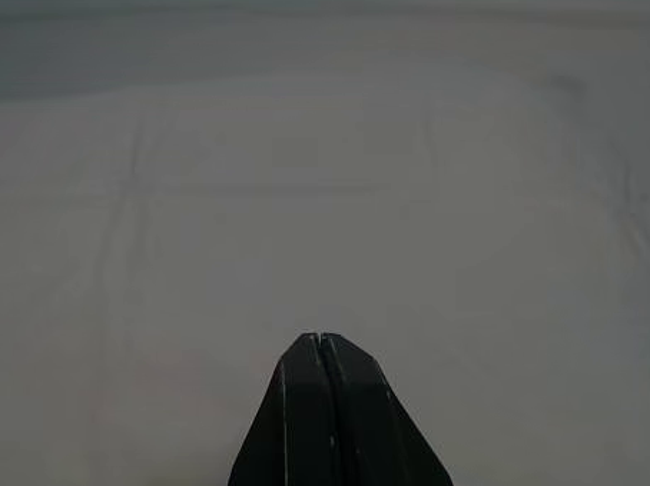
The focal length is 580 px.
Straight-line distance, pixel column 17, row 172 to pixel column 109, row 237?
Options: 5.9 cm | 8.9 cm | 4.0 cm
8.9 cm
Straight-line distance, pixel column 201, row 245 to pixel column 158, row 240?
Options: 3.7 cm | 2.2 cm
2.2 cm
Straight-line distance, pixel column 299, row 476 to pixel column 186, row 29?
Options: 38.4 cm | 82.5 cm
82.5 cm
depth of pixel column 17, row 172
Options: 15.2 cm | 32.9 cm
32.9 cm
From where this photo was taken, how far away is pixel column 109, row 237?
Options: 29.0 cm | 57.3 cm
29.0 cm
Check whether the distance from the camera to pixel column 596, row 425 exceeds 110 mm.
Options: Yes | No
Yes
